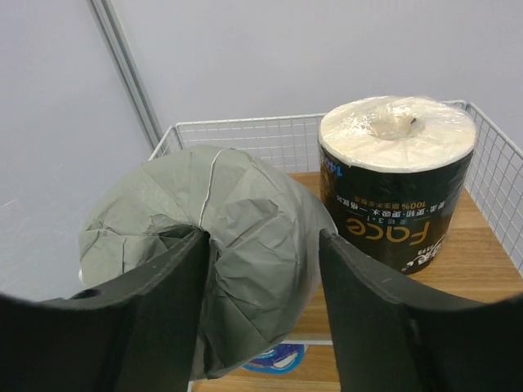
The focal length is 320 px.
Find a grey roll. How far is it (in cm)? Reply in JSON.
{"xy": [246, 209], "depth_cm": 13.4}
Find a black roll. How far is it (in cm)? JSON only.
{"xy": [396, 191], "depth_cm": 19.4}
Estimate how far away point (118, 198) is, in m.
0.15
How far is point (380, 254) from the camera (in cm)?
23.0
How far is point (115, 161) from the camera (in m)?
0.72
